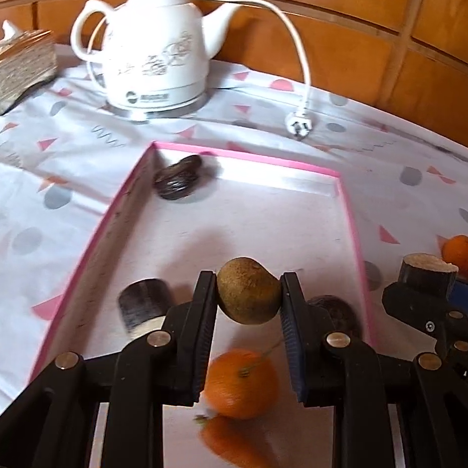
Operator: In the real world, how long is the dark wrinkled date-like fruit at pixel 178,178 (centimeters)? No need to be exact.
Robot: 4 cm.
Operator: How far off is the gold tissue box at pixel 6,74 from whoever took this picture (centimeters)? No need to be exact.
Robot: It's 34 cm away.
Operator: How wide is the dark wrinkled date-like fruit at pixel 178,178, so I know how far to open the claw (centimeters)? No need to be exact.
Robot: That'd be about 3 cm.
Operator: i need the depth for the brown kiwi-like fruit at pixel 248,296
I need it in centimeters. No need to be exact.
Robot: Maybe 11 cm.
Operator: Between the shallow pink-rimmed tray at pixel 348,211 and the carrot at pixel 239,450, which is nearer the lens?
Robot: The carrot.
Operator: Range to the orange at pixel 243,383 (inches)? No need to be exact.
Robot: The camera is 5 in from the orange at pixel 243,383.
